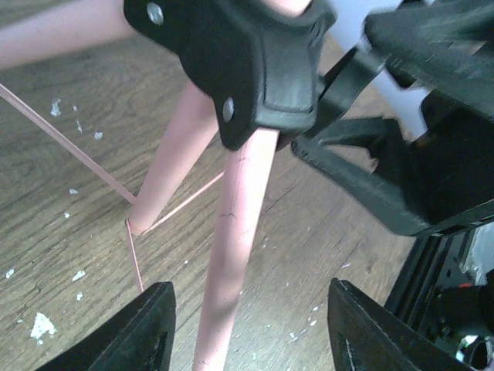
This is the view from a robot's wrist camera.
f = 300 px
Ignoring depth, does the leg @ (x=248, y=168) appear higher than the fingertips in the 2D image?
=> Yes.
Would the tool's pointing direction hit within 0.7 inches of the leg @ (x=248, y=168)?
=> No.
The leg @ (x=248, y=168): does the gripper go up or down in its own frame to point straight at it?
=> Up.
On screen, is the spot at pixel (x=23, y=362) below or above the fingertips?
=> Below.
